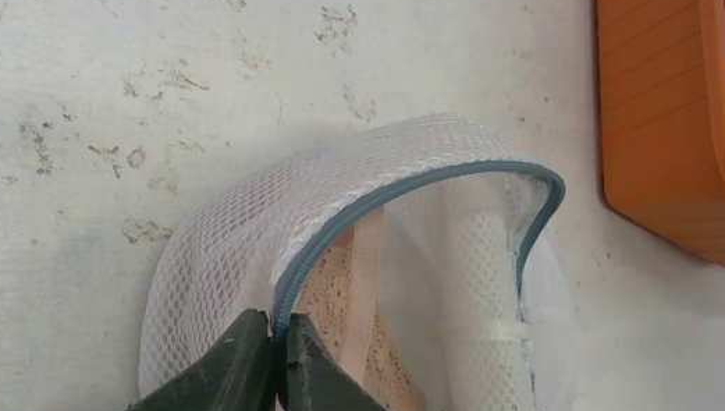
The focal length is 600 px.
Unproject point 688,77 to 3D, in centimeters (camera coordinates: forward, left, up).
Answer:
(44.8, -22.3, 8.7)

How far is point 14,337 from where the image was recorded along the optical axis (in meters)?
0.204

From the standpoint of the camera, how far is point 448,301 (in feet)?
0.786

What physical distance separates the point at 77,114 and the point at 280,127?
101 millimetres

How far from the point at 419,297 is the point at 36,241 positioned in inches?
6.29

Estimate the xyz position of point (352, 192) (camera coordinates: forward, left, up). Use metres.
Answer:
(0.158, 0.003, 0.003)

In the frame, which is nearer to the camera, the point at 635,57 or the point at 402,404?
the point at 402,404

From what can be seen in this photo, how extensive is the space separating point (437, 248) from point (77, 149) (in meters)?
0.152

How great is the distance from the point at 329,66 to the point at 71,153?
155mm

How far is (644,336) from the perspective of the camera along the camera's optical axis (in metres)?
0.498

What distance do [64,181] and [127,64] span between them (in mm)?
62

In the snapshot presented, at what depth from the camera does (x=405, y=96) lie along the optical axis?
0.377 m

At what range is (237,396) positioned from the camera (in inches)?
3.53

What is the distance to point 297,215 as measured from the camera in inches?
6.04

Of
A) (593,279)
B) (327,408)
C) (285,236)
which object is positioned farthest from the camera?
(593,279)

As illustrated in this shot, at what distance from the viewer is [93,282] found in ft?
0.746

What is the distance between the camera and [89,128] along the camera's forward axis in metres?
0.242

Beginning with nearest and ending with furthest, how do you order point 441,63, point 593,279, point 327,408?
point 327,408 → point 441,63 → point 593,279

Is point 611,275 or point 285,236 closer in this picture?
point 285,236

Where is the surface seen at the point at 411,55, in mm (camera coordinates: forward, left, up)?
(389, -29, 93)

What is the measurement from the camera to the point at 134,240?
243 mm

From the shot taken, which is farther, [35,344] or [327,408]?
[35,344]

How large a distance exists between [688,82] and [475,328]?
310 mm
